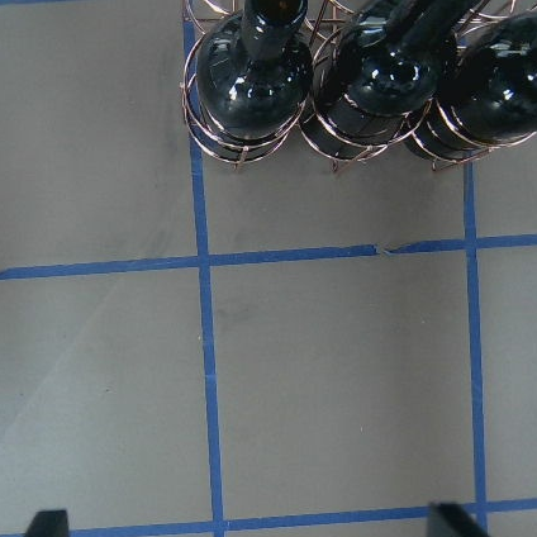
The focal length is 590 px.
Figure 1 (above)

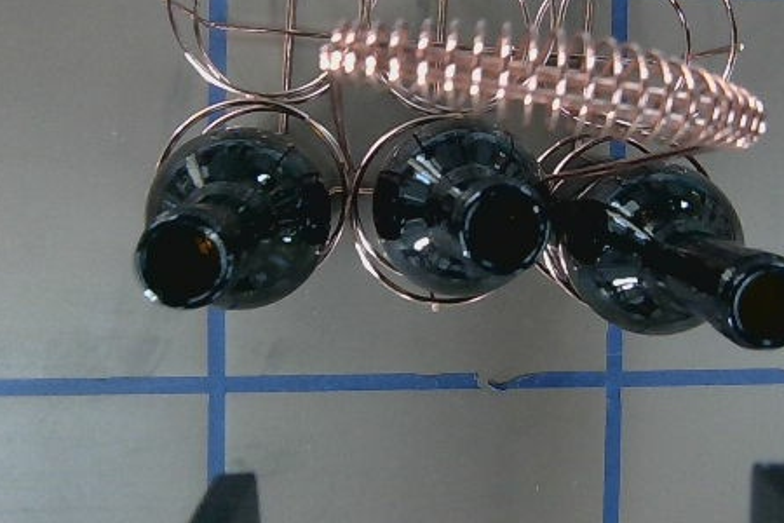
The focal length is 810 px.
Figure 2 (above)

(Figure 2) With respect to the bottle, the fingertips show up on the right side of the frame.
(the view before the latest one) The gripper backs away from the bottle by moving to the left.
